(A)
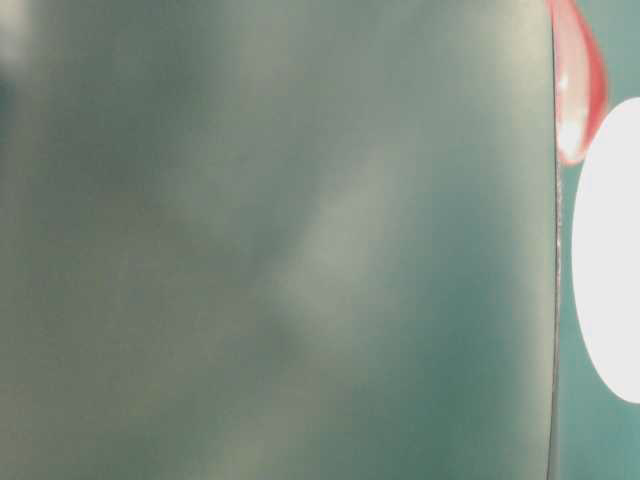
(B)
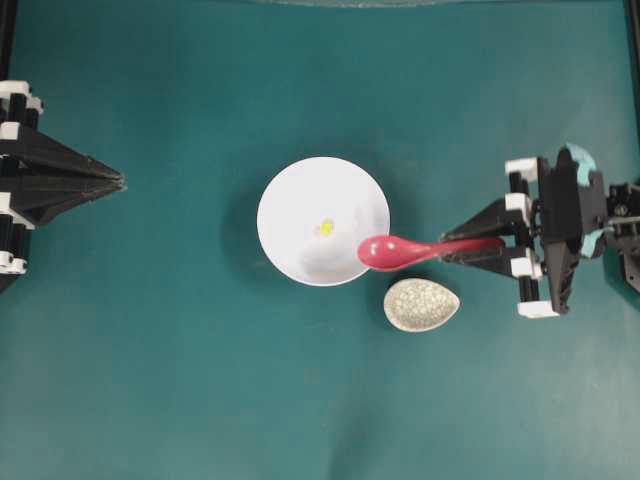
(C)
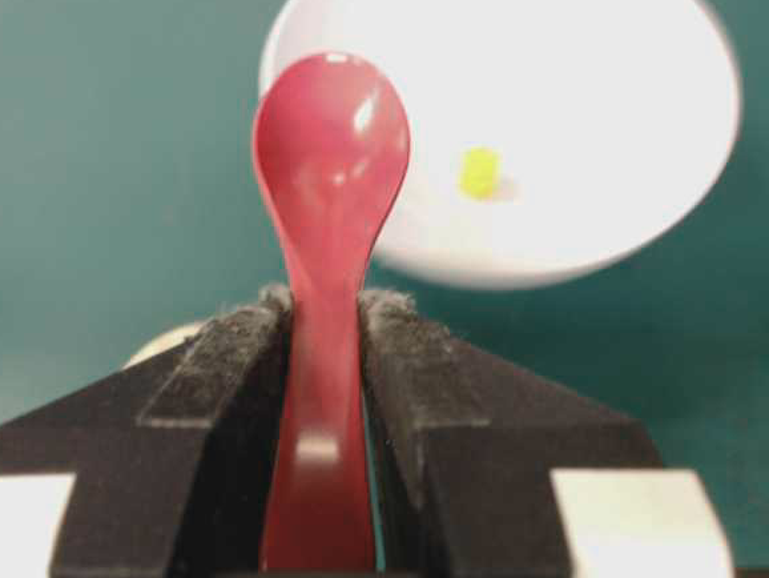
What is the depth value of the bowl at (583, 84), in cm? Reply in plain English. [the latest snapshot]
Roughly 33.3 cm.
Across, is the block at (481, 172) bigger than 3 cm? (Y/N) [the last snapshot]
N.
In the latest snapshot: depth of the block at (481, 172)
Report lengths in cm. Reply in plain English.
Estimated at 31.5 cm.
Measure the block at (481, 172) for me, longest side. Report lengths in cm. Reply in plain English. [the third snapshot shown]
close to 1.9 cm
